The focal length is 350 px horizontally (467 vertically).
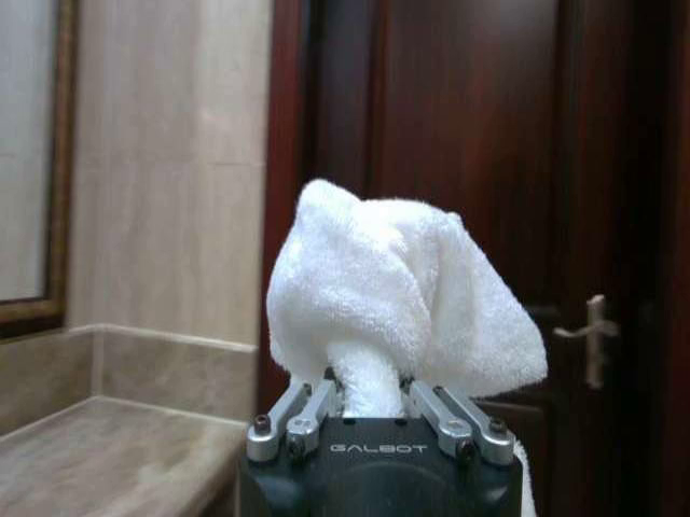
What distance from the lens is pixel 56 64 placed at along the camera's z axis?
0.68 meters

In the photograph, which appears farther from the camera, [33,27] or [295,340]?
[33,27]

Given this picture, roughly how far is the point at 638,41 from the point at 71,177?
1180 millimetres

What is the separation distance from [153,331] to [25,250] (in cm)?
25.3

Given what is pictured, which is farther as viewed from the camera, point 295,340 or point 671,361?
point 671,361

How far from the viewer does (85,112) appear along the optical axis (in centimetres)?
77.0

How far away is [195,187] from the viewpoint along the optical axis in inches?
31.46

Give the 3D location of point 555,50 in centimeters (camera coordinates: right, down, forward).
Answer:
(45.4, -34.8, 77.7)

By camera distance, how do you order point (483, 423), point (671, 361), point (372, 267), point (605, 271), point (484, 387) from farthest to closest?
point (605, 271)
point (671, 361)
point (484, 387)
point (372, 267)
point (483, 423)

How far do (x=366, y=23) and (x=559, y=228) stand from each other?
22.37 inches

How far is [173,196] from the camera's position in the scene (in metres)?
0.81

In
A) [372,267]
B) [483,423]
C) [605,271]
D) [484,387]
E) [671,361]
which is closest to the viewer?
[483,423]

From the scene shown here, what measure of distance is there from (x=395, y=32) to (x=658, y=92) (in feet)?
1.76

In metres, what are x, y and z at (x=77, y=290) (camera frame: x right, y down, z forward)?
(-0.586, 0.049, 0.755)

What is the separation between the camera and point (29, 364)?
660 mm

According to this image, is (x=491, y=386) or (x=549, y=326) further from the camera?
(x=549, y=326)

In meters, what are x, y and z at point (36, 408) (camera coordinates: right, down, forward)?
(-0.599, 0.213, 0.672)

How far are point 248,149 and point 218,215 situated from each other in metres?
0.13

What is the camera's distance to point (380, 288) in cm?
19.3

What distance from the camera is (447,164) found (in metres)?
0.81

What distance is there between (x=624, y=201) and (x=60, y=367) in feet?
3.92

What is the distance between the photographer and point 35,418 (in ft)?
2.20

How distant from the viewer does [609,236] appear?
0.75 meters
